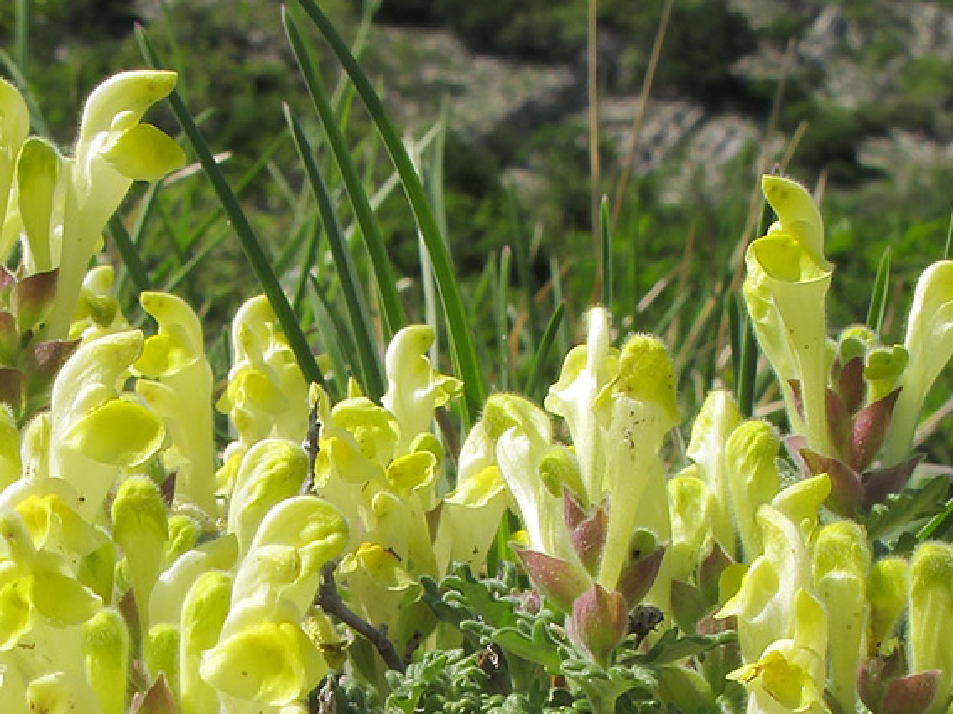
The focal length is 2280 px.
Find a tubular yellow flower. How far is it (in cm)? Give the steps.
Position in the image: (792, 305)
Edge pixels: (781, 175), (811, 448)
Size in pixels = sqrt((811 - 781)^2 + (448 - 175)^2) = 275 px
Real size ≈ 3.1 cm
Distance = focal length * real size / size in pixels = 2280 * 3.1 / 275 = 25.7 cm
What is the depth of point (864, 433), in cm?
25.7
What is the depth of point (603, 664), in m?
0.237
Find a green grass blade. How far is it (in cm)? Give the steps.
Position in the image: (351, 191)
Edge pixels: (287, 10), (398, 329)
Size in pixels = sqrt((398 - 287)^2 + (329 - 10)^2) = 338 px
Real size ≈ 4.6 cm
Distance = focal length * real size / size in pixels = 2280 * 4.6 / 338 = 31.0 cm
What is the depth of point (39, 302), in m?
0.263
